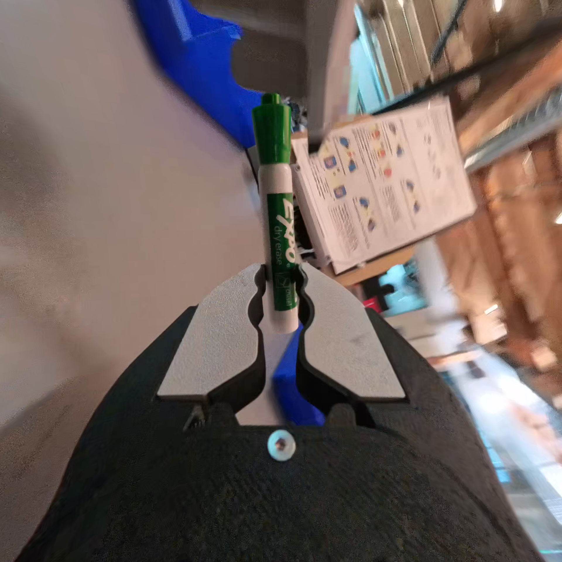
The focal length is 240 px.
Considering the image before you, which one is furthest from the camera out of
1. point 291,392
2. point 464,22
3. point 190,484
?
point 464,22

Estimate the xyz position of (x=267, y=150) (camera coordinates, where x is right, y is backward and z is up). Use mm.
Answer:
(-6, -109, 60)

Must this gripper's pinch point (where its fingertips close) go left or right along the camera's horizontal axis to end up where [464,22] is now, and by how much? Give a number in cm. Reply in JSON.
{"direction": "right", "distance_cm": 260.0}

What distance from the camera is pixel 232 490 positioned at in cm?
4.4

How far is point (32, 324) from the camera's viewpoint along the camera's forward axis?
0.389 ft

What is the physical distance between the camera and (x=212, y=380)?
0.07 meters

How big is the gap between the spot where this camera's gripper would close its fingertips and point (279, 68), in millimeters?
110

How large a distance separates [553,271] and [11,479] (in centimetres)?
535.8

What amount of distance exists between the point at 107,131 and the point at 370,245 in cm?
47.5

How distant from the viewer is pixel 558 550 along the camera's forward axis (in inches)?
168.01

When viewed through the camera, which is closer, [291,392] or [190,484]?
[190,484]

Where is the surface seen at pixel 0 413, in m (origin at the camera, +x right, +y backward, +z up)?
(-0.119, -0.100, -0.057)

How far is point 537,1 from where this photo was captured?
2.54m

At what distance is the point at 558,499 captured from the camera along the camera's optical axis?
14.327 feet

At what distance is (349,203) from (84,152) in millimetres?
448

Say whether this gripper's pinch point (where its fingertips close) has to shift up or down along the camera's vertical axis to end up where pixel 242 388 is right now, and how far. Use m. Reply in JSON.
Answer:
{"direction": "down", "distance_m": 0.040}

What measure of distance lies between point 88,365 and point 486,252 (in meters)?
6.23

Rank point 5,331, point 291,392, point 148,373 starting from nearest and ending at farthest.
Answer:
point 148,373
point 5,331
point 291,392

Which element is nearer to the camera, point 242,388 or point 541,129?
point 242,388

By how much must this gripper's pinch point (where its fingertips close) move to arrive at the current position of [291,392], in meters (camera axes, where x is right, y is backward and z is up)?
(0.013, -0.155, -0.149)

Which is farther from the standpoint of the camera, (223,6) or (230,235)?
(230,235)

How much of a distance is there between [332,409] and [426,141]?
2.272 ft

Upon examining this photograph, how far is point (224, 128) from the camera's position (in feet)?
1.49

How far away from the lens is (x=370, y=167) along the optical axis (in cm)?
51.3

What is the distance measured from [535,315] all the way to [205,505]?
5.40 m

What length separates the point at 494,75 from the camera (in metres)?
2.63

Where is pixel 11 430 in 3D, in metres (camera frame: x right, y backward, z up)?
(-0.116, -0.102, -0.065)
